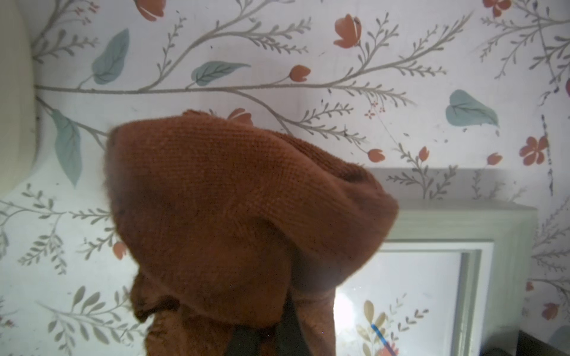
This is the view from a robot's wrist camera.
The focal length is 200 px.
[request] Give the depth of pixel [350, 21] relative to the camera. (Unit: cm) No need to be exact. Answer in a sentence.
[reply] In this image, the depth of pixel [350, 21] is roughly 10 centimetres.
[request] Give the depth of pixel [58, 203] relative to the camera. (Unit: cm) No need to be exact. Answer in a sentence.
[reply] In this image, the depth of pixel [58, 203] is roughly 11 centimetres.
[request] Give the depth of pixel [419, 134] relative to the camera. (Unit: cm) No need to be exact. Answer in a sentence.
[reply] In this image, the depth of pixel [419, 134] is roughly 10 centimetres.
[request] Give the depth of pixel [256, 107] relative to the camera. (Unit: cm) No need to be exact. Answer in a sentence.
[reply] In this image, the depth of pixel [256, 107] is roughly 10 centimetres.
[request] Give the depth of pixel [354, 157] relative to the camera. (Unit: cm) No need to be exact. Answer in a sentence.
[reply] In this image, the depth of pixel [354, 157] is roughly 10 centimetres.
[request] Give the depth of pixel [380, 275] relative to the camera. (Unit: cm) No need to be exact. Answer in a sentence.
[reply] In this image, the depth of pixel [380, 275] is roughly 11 centimetres.
